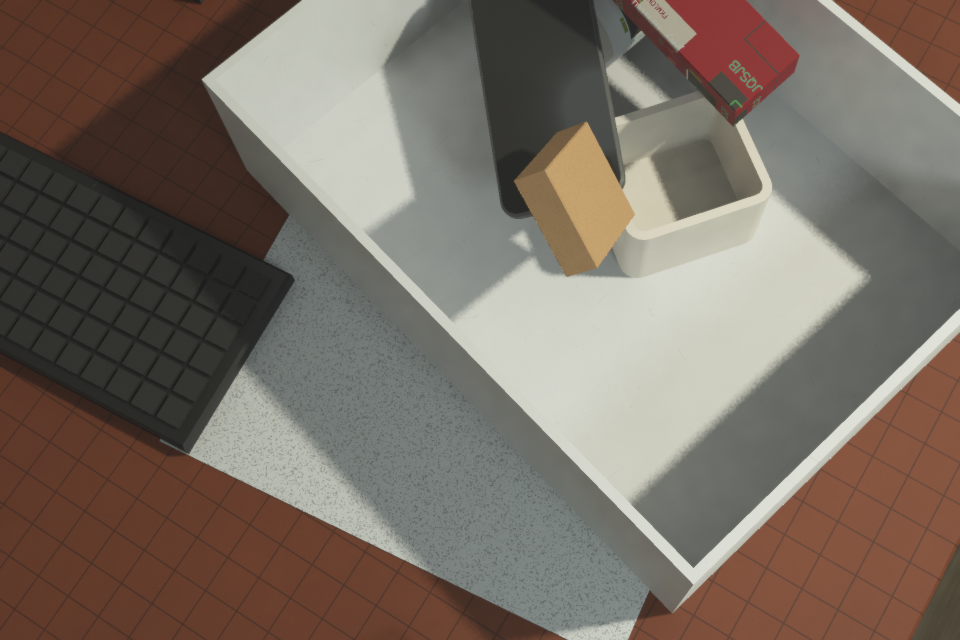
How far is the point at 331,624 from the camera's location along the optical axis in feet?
2.489

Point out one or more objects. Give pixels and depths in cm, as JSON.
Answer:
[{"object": "box", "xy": [575, 199], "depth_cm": 71.0}]

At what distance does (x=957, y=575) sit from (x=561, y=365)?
78.1cm

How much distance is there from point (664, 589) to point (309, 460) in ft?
0.760

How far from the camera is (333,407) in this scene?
0.803 m

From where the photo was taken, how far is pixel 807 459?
0.656 m

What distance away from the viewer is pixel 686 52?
739 mm

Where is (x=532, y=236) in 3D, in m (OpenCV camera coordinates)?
(0.034, -0.054, 0.833)

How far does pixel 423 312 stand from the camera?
70.6 cm

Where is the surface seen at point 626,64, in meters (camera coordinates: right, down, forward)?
(0.100, -0.174, 0.872)

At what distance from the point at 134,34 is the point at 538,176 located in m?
0.367

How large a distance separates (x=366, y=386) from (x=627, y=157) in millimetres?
225

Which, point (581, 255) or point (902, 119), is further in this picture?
point (902, 119)

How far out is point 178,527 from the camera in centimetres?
78.3

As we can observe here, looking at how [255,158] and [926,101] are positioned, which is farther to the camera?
[255,158]

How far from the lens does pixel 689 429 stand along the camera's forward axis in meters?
0.784

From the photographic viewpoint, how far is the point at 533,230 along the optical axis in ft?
2.737
